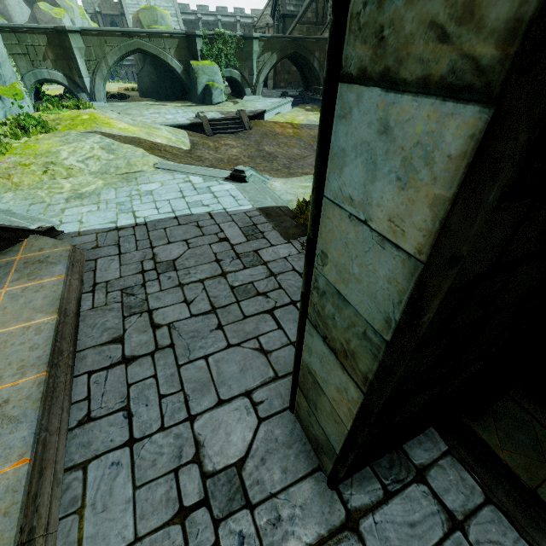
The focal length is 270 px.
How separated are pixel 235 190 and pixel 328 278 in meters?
8.11

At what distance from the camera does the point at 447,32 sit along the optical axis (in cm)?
87

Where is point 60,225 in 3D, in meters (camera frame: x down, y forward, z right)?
(-1.27, 7.34, -5.70)

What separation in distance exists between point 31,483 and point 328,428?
10.2 ft

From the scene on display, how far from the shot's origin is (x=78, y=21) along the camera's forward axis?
40812 millimetres

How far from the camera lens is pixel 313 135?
70.8 ft

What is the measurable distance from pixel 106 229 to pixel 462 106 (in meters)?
8.10

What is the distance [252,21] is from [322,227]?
71336 millimetres

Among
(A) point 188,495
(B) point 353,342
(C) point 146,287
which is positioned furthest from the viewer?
(C) point 146,287

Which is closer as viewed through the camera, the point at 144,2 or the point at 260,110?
the point at 260,110

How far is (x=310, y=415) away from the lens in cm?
303

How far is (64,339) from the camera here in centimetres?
435

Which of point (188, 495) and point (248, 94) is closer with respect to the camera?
point (188, 495)

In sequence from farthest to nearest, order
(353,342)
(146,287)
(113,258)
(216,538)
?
(113,258) → (146,287) → (216,538) → (353,342)

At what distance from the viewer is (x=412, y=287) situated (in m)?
1.26

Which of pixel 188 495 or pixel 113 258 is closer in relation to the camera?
pixel 188 495

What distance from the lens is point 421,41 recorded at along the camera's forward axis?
3.10ft

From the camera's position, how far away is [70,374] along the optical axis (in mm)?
3969

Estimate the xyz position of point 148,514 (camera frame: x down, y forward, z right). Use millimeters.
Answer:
(2473, 2801, -1282)

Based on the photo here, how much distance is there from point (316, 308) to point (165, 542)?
274 centimetres

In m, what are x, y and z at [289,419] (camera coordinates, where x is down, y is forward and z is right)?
(1.90, 3.54, 0.22)

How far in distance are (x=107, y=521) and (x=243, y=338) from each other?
256cm

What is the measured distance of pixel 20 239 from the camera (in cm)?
625
